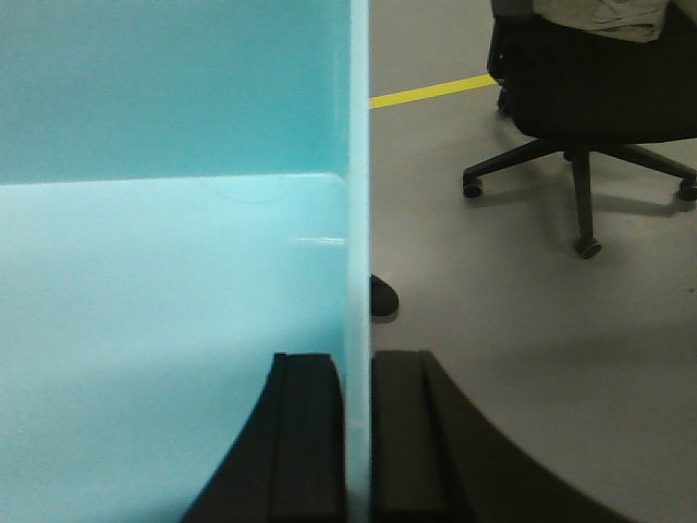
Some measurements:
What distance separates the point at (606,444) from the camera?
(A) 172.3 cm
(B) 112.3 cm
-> (B)
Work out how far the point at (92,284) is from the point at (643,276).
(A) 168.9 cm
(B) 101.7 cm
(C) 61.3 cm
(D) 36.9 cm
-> (B)
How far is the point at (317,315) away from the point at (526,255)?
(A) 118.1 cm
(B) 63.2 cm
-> (A)
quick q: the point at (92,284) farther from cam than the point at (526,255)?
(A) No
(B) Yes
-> (A)
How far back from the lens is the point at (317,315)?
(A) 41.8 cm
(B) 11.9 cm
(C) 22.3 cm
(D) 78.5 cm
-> (C)
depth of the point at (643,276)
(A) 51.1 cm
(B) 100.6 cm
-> (B)
